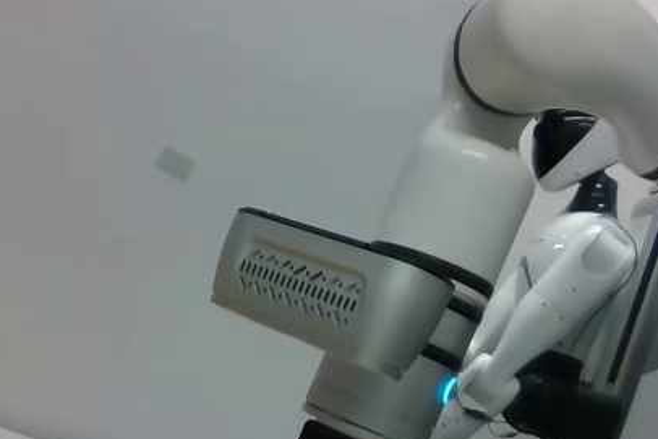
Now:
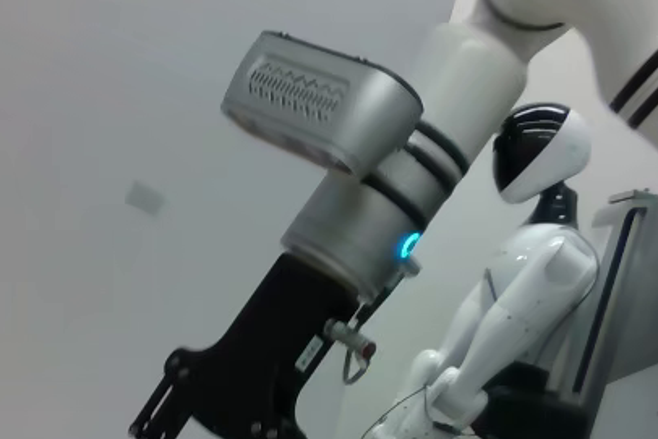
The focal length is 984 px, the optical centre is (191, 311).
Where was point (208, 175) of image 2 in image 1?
[238, 141]
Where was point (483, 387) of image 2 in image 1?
[516, 375]
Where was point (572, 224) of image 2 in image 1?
[612, 213]
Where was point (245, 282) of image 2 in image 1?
hidden
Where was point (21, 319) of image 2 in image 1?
[52, 281]
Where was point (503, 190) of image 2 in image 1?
[541, 178]
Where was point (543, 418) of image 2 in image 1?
[576, 408]
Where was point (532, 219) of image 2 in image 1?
[570, 207]
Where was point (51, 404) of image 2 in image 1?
[78, 364]
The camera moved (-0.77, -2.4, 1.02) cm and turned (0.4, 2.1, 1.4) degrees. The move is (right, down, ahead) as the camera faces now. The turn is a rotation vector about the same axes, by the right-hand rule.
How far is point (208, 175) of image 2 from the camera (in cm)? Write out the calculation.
Same point in image 1: (238, 141)
Lens distortion: small
Without the rotation = (238, 141) rotated by (-0.4, -2.1, -1.4) degrees = (198, 148)
Parallax in y = 148 - 175 = -27 px
Pixels from centre = 148 - 311 = -163 px
Depth = (focal length * move down - pixels from centre * move ahead) / parallax = (984 * (-2.4) - (-163) * 1.02) / (-27) = (-2361.6 - (-166.26)) / (-27) = -2195.34 / (-27) = 81.3 cm
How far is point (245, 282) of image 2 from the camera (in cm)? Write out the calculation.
Same point in image 1: hidden, so can't triangulate
Depth ≈ 82.7 cm
